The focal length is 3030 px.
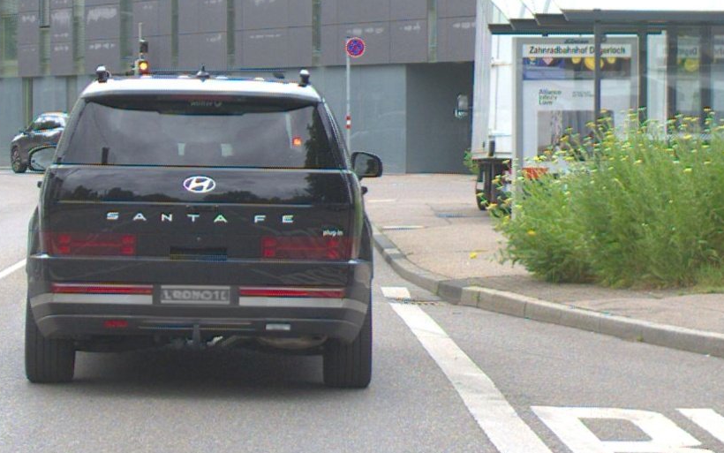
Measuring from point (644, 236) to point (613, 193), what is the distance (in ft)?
2.27

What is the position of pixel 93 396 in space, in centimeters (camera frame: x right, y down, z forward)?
(-143, 89, 1606)

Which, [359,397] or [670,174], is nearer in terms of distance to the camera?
[359,397]

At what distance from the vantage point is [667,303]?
22887 millimetres

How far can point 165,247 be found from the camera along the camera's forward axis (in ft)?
49.8

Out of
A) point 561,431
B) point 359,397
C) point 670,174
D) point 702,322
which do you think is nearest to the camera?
point 561,431

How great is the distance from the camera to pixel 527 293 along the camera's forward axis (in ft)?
81.6

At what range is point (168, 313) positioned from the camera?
15014mm

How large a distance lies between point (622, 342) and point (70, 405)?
6412mm

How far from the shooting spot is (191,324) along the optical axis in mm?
15216

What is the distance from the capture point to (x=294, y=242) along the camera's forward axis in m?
15.2

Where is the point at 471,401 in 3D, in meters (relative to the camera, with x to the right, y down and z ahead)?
(0.57, 0.92, 16.07)

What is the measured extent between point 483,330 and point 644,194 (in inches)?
141

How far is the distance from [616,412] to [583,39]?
54.4 feet

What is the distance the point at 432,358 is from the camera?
19.0m

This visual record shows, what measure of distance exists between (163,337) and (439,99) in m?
61.3

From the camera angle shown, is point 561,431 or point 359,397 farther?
point 359,397

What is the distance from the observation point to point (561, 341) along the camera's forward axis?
69.4 ft

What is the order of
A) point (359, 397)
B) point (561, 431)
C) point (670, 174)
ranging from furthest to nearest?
1. point (670, 174)
2. point (359, 397)
3. point (561, 431)

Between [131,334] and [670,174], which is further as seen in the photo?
[670,174]

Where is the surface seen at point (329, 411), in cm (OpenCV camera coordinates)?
(-16, 93, 1534)

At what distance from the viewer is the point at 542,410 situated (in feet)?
51.5

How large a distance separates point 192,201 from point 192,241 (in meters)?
0.21
